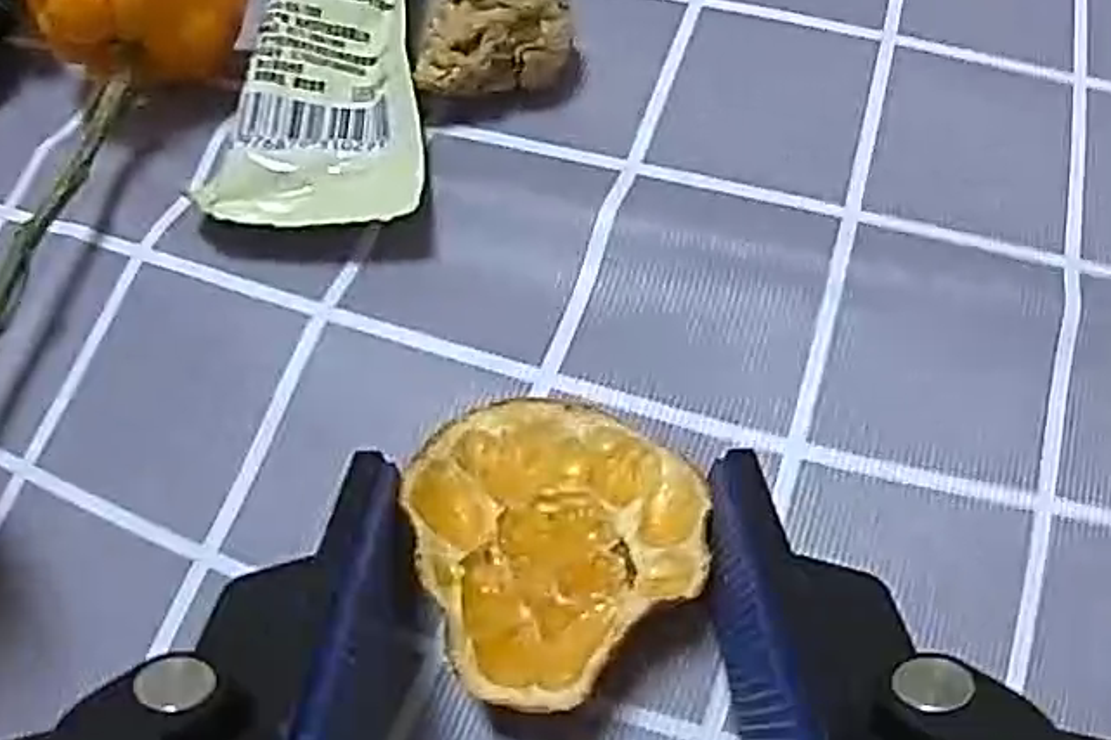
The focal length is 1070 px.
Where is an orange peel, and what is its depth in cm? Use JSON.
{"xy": [558, 560], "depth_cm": 11.4}
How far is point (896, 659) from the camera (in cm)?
8.5
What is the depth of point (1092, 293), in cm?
13.7
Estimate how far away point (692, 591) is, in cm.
11.1
